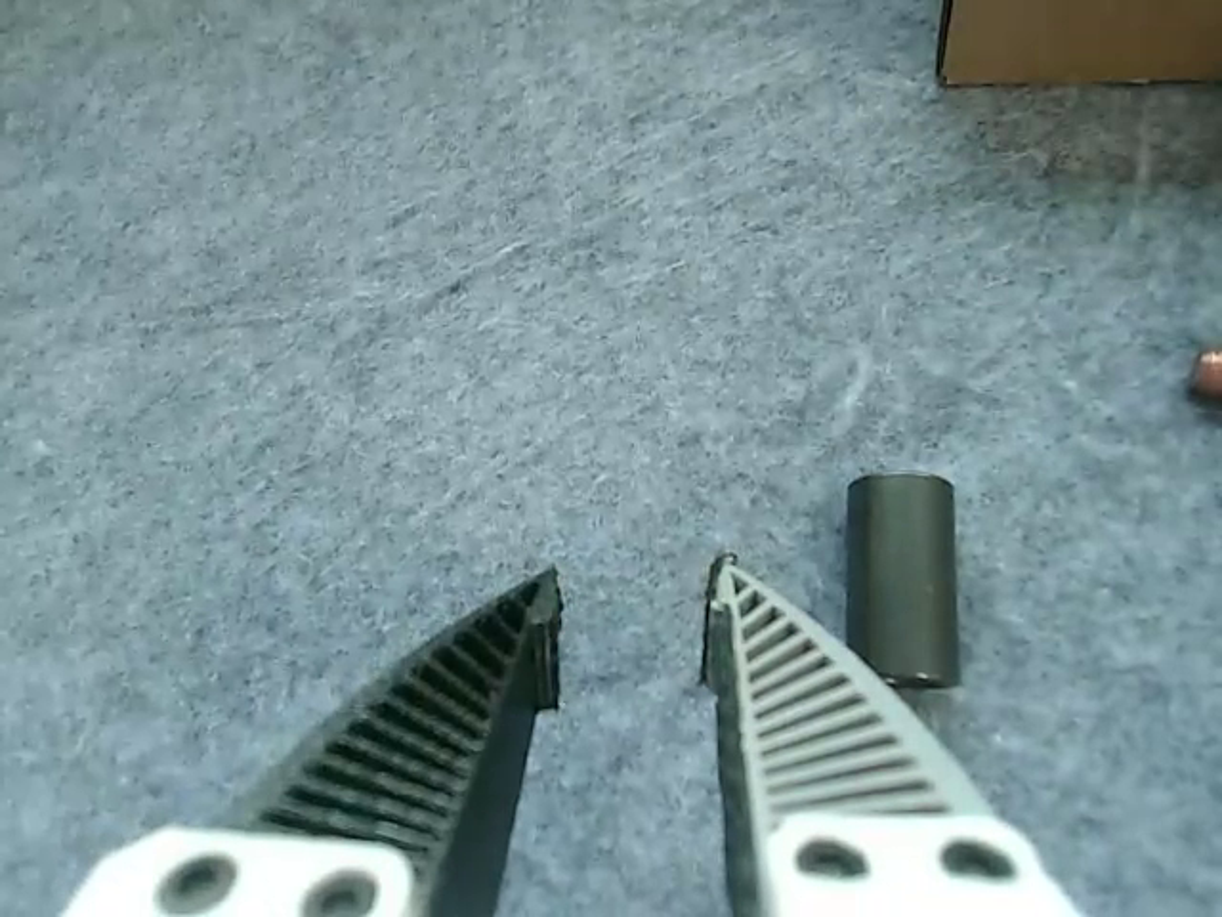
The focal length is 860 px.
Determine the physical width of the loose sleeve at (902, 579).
0.7in
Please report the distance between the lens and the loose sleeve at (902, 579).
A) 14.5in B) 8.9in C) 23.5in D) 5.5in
D
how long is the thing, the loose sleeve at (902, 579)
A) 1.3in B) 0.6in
A
